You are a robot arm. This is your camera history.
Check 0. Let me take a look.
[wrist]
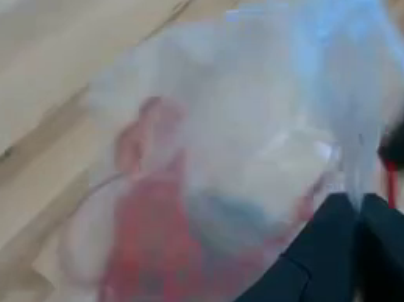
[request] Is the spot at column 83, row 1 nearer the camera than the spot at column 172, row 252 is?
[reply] no
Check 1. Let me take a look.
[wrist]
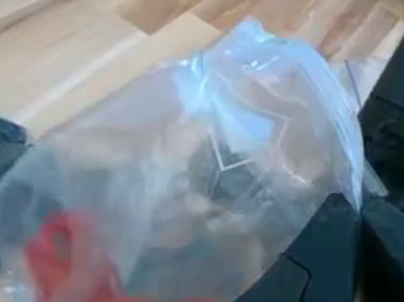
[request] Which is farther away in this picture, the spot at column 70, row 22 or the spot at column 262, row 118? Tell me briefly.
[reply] I think the spot at column 70, row 22.
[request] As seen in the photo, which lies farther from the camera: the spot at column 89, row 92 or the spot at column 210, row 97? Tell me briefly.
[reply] the spot at column 89, row 92
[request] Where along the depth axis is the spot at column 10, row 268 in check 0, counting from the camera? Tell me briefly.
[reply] About 0.299 m.
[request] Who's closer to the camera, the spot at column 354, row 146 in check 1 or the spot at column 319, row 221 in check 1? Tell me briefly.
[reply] I'd say the spot at column 319, row 221 in check 1.
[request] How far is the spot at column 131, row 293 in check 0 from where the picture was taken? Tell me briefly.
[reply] It's roughly 0.285 m from the lens.
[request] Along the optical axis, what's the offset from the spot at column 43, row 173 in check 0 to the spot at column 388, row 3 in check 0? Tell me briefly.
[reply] It's 0.097 m deeper.
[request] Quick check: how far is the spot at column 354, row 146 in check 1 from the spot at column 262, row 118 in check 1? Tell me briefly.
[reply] Straight line: 0.026 m.
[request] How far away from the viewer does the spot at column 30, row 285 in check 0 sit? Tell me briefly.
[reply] Roughly 0.296 m from the viewpoint.
